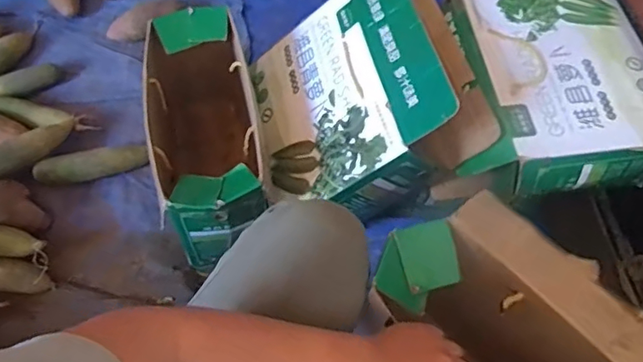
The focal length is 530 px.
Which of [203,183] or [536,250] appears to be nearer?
[536,250]

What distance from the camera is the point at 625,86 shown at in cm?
83.9

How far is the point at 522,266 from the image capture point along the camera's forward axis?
607 mm

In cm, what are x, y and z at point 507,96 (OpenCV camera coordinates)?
(28.3, -13.1, 83.8)

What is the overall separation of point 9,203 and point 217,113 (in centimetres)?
42.4

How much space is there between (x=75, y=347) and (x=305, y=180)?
0.584 meters

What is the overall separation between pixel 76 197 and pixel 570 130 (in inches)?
32.09

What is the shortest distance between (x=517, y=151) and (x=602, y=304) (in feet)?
0.859

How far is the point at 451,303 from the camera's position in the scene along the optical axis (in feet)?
2.402

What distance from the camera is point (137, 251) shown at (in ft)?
2.918

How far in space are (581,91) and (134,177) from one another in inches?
29.71

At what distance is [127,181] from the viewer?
95.1cm

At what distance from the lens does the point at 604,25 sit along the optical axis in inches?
35.11

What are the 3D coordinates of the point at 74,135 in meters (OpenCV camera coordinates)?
(-0.457, -0.085, 0.953)

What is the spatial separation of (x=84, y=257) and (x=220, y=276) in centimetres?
46.5

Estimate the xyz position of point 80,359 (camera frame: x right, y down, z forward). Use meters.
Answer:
(-0.124, 0.092, 0.270)

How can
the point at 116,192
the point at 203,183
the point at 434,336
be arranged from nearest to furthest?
the point at 434,336, the point at 203,183, the point at 116,192

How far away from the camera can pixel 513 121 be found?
2.667 feet

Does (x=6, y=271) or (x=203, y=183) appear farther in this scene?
(x=6, y=271)

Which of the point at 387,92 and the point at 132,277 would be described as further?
the point at 132,277

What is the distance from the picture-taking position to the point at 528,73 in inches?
33.63

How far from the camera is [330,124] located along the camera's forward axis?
0.831m

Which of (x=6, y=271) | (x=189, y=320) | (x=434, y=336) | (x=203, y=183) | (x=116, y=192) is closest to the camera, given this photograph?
(x=189, y=320)
